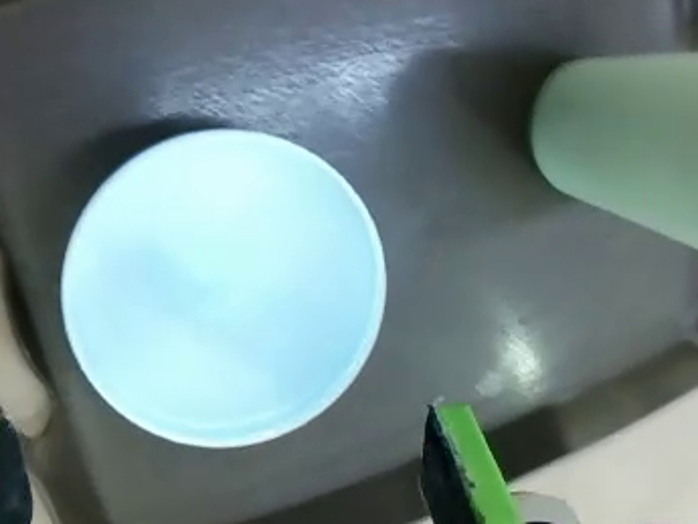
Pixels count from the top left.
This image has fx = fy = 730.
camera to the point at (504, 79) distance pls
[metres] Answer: 0.329m
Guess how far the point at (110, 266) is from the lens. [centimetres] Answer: 25.0cm
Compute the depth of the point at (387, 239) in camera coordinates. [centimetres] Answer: 32.8cm
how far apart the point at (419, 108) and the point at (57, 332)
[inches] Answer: 7.2in
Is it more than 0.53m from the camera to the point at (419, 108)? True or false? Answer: false
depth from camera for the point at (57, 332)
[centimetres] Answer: 28.7cm
